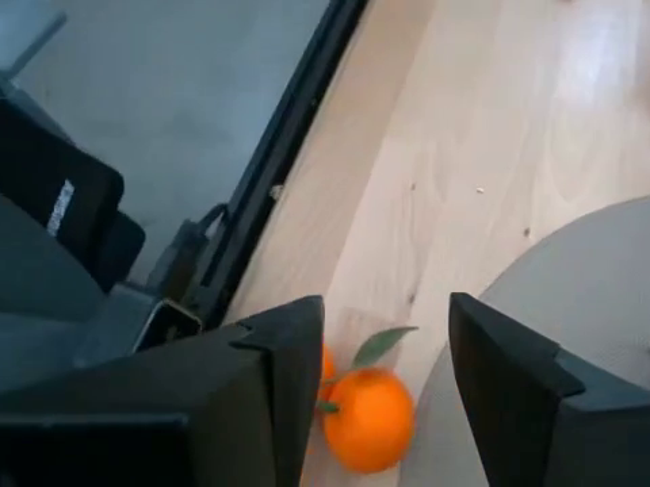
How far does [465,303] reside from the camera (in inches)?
3.79

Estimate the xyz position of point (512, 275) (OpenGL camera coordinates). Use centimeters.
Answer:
(9.9, -1.7, -22.4)

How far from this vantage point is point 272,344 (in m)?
0.07

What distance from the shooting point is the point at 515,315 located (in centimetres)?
21.5

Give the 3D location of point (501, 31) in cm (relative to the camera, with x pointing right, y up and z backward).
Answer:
(12.3, 14.8, -29.2)

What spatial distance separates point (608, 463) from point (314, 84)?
0.28 m

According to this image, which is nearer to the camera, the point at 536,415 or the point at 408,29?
the point at 536,415

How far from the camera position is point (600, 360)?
0.20 m

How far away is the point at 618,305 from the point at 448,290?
8.4cm

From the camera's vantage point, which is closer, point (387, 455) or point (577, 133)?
point (387, 455)

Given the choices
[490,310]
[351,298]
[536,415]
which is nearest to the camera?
[536,415]

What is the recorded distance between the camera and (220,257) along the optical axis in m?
0.25

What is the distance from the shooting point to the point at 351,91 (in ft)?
0.95

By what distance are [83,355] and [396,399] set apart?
130 millimetres

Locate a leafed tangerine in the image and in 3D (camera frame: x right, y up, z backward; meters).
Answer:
(367, 415), at (0.018, -0.071, -0.177)

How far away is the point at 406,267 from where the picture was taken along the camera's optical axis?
0.24 m

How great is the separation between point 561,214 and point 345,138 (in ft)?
0.44

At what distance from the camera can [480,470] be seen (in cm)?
19.3

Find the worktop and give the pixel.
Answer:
(524,122)
